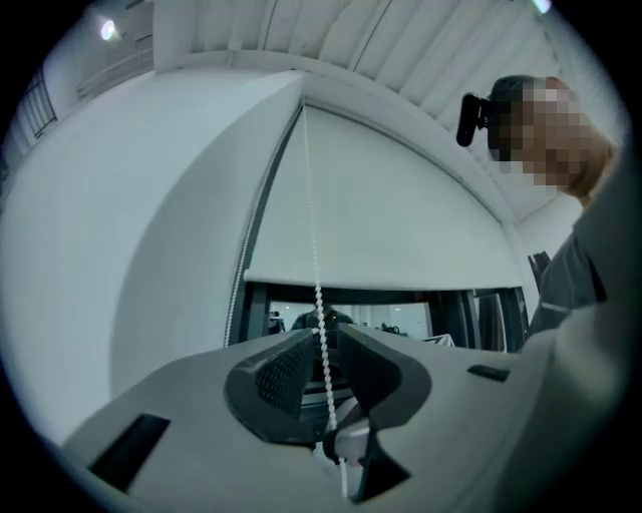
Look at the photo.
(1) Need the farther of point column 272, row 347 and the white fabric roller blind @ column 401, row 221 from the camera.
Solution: the white fabric roller blind @ column 401, row 221
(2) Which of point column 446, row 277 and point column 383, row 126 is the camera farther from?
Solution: point column 383, row 126
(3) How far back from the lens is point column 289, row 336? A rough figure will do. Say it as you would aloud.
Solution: three inches
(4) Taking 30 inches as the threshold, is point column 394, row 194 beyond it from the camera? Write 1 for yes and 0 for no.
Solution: 0
